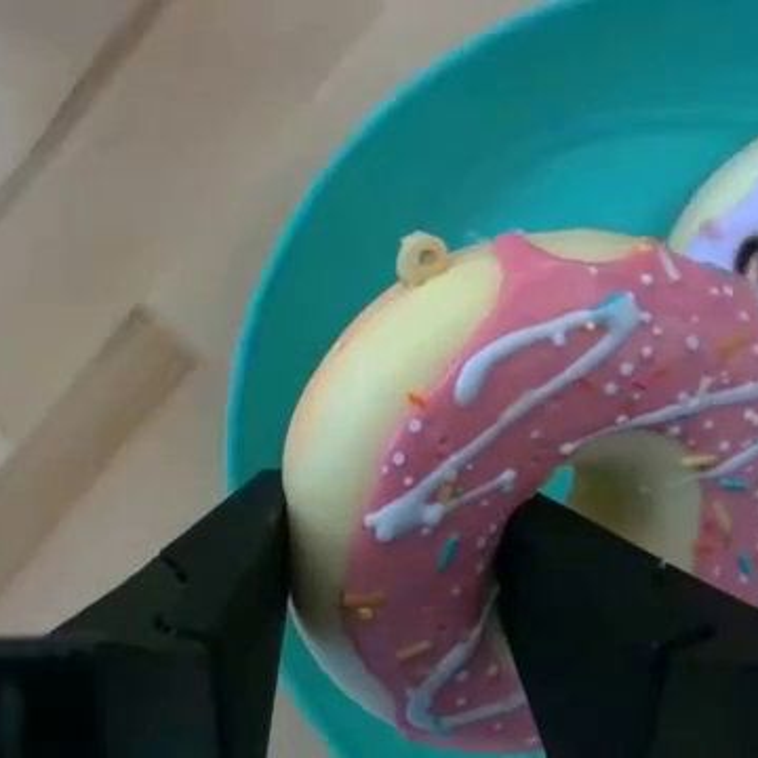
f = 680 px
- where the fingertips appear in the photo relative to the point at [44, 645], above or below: Above.
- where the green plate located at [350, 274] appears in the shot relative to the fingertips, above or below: Above.
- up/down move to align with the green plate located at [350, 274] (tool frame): Up by 2.6 cm.
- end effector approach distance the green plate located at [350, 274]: 6.3 cm.
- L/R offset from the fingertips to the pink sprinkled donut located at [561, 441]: Right by 1.9 cm.
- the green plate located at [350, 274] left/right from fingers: Left by 0.7 cm.
